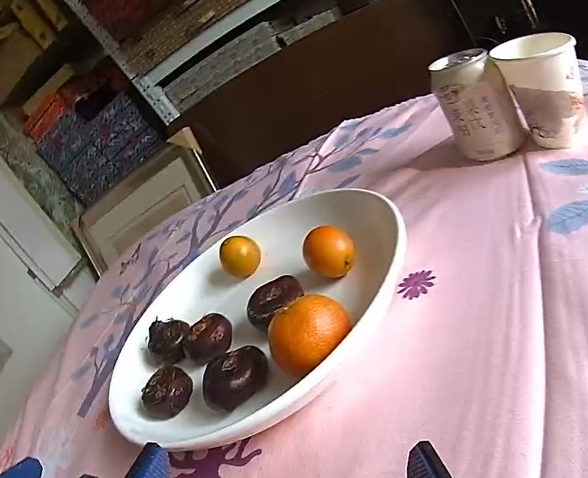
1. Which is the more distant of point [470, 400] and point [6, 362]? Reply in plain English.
The farther one is point [6, 362].
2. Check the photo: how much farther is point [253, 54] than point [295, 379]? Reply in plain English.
Depth difference is 944 millimetres.
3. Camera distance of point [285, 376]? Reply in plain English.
About 240 millimetres.
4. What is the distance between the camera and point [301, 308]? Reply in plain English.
I'd say 214 millimetres.
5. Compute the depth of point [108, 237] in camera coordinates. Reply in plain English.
About 1470 millimetres from the camera.
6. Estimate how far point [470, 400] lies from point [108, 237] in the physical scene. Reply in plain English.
Roughly 1516 millimetres.
